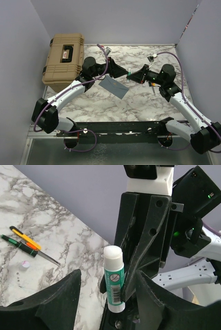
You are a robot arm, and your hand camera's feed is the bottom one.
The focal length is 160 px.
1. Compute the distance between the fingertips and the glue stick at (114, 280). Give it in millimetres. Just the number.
13
